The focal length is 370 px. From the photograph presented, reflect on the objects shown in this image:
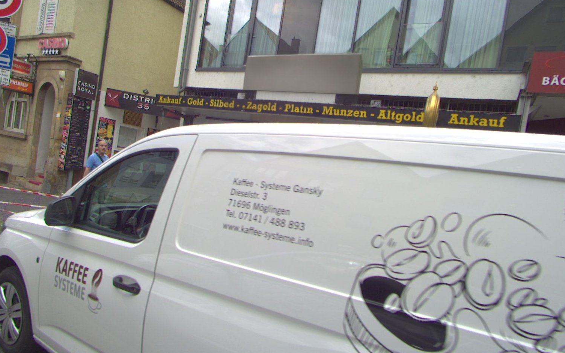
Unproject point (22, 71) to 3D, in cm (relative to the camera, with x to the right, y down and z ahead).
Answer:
(-831, -323, 1153)

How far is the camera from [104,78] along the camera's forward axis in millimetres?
12159

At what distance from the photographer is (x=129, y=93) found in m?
13.1

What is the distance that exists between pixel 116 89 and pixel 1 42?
8821mm

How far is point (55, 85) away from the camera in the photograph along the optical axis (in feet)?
37.0

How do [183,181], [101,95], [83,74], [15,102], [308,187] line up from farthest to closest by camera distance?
[15,102], [101,95], [83,74], [183,181], [308,187]

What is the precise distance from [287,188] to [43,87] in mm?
13222

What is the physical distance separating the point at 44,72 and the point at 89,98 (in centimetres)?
181

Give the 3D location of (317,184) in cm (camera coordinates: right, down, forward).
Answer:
(12, 3, 128)

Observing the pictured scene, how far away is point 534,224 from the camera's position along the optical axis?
50.5 inches

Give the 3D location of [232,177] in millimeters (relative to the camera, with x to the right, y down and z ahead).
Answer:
(-240, 7, 1754)

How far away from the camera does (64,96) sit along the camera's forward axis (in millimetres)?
11094

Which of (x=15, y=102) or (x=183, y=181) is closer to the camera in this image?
(x=183, y=181)

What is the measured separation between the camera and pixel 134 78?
13175 mm

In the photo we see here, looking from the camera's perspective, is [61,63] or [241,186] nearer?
[241,186]

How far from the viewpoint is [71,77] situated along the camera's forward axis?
11.2 meters

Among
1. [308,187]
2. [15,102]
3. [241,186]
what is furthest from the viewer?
[15,102]

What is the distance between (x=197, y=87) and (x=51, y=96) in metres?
5.06

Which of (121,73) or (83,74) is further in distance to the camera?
(121,73)

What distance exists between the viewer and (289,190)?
133cm

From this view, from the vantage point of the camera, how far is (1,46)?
424cm

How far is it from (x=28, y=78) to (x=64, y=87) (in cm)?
212

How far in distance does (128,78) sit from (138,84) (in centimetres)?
47
